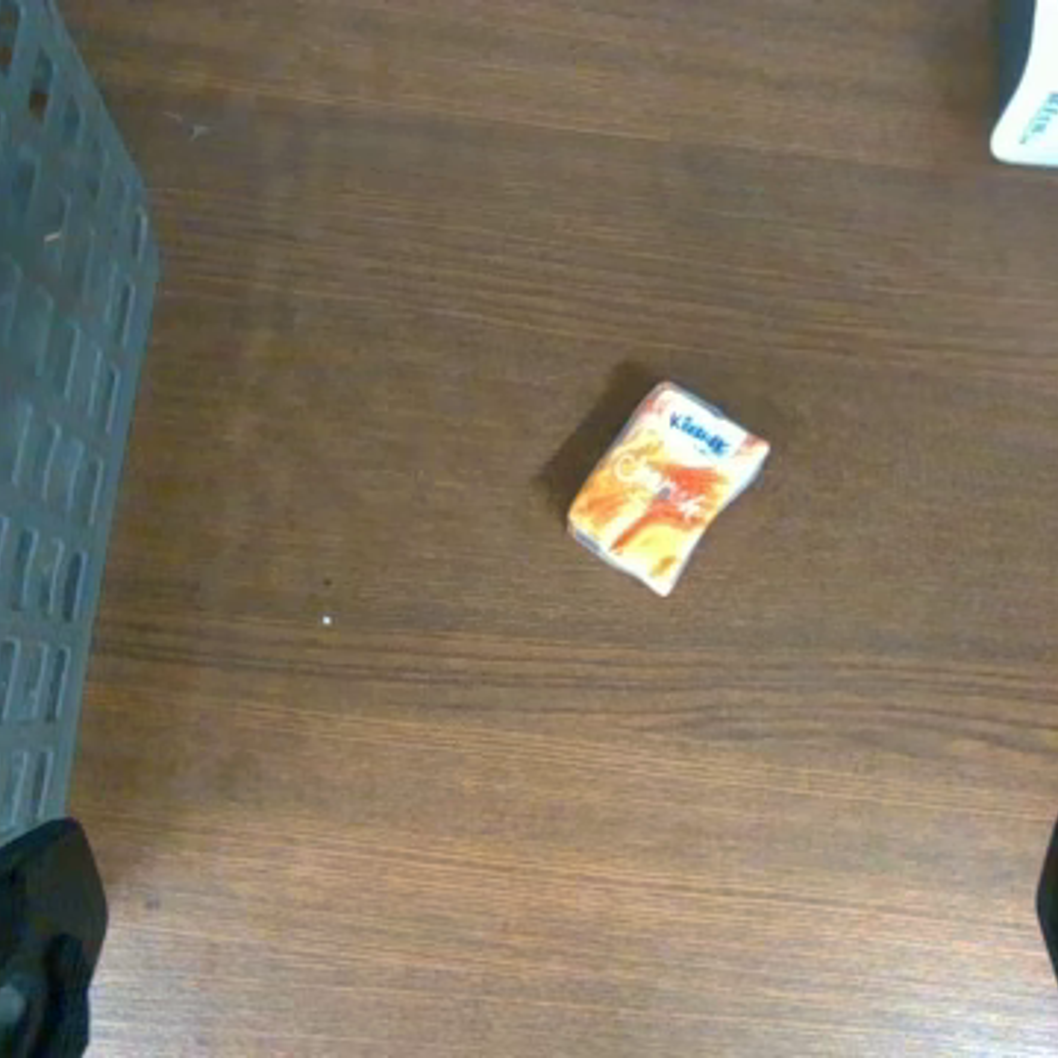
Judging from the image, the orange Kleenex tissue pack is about 7.9 centimeters long.
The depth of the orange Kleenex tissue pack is 39.9 centimeters.
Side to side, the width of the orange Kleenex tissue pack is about 5.0 centimeters.
